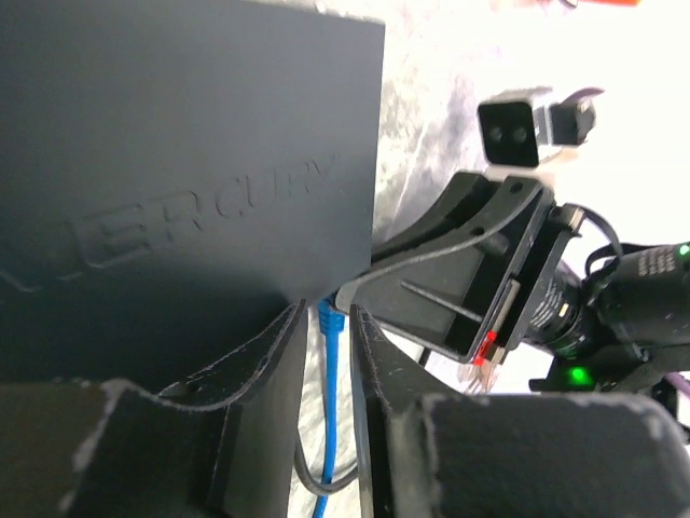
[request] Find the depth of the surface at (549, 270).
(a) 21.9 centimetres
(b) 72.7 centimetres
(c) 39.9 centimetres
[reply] (a) 21.9 centimetres
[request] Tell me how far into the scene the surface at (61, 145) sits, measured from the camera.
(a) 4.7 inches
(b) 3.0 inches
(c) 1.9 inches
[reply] (b) 3.0 inches
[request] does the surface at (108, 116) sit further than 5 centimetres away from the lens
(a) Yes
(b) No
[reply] (a) Yes
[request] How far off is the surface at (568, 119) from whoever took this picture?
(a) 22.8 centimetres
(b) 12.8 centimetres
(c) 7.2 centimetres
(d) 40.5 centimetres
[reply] (a) 22.8 centimetres
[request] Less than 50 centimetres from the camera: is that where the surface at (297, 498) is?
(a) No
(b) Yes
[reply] (b) Yes
